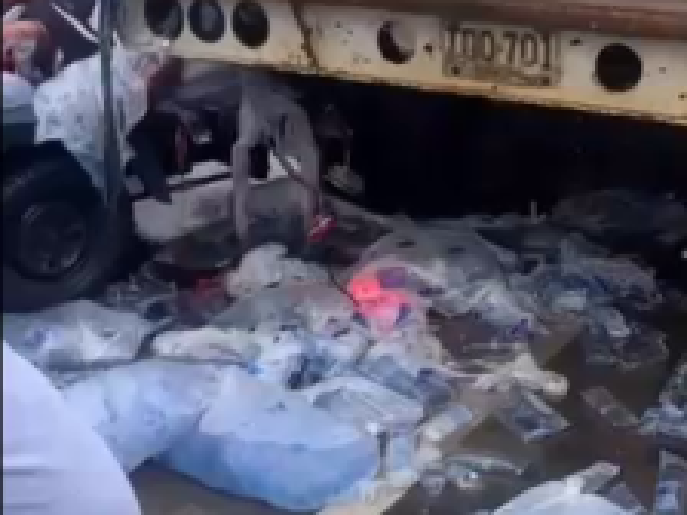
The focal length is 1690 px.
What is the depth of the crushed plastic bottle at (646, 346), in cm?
445.3
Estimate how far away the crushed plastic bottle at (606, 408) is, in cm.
404.7
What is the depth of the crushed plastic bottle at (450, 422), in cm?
391.1
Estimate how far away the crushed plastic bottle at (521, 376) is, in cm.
414.8
